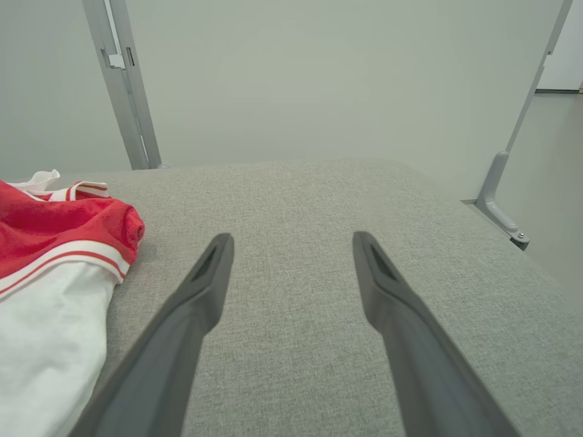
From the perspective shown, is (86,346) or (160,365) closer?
(160,365)

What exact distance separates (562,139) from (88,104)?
276.7 centimetres

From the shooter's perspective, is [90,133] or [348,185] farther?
[90,133]

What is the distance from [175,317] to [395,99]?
0.795 m

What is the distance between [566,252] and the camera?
1221mm

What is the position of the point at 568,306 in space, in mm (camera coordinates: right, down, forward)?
(230, 73, 248)

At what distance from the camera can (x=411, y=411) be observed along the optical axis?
0.064 m

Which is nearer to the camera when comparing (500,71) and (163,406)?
(163,406)

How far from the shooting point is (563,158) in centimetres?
187.8

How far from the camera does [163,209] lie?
0.327 meters

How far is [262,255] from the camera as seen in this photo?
0.892 ft

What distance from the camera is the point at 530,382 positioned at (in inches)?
7.62

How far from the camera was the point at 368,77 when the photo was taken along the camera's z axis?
705 millimetres

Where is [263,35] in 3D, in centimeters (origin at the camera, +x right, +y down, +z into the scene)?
(-5.9, -38.6, 62.3)

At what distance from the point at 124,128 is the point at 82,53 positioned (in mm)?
164

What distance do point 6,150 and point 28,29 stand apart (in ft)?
0.915

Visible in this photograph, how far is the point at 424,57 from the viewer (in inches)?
27.48

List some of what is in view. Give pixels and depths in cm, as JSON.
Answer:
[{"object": "jersey", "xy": [14, 254], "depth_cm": 22.5}]
